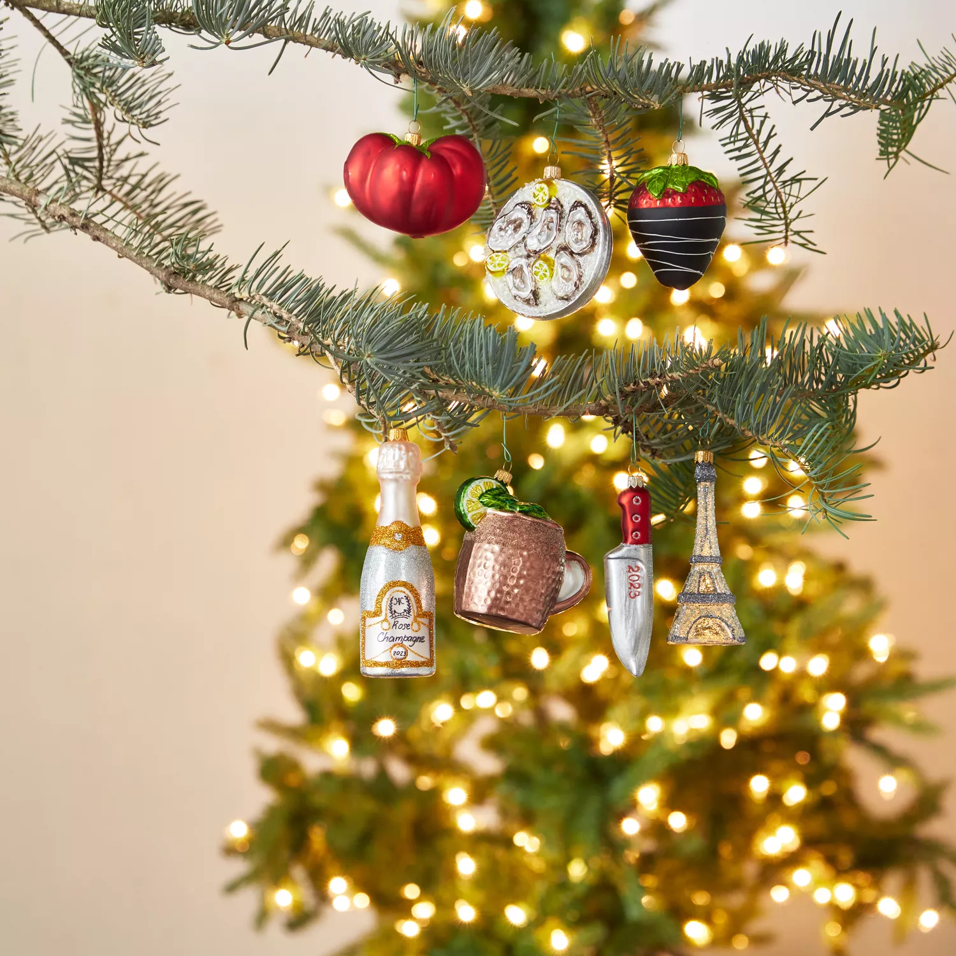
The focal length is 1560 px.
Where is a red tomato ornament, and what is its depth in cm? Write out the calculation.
Position in the image: (415, 183)
Edge pixels: (344, 177), (484, 187)
Span in pixels = sqrt((484 - 344)^2 + (187 - 177)^2) = 140 px
Actual span ≈ 7.9 cm
Depth = focal length * actual span / span in pixels = 1560 * 7.9 / 140 = 88.0 cm
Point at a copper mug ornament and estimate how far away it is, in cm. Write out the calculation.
Position in the image: (517, 573)
Edge pixels: (455, 575), (590, 570)
Span in pixels = sqrt((590 - 455)^2 + (575 - 570)^2) = 135 px
Actual span ≈ 7.8 cm
Depth = focal length * actual span / span in pixels = 1560 * 7.8 / 135 = 90.1 cm
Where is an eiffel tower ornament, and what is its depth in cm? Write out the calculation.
Position in the image: (705, 575)
Edge pixels: (705, 451), (705, 642)
Span in pixels = 642 - 451 = 191 px
Actual span ≈ 11.1 cm
Depth = focal length * actual span / span in pixels = 1560 * 11.1 / 191 = 90.7 cm
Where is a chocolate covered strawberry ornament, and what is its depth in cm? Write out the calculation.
Position in the image: (677, 220)
Edge pixels: (677, 141), (679, 287)
Span in pixels = sqrt((679 - 677)^2 + (287 - 141)^2) = 146 px
Actual span ≈ 8.4 cm
Depth = focal length * actual span / span in pixels = 1560 * 8.4 / 146 = 89.8 cm
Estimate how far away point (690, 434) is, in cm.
87.7
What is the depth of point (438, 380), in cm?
77.4
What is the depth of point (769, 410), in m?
0.779
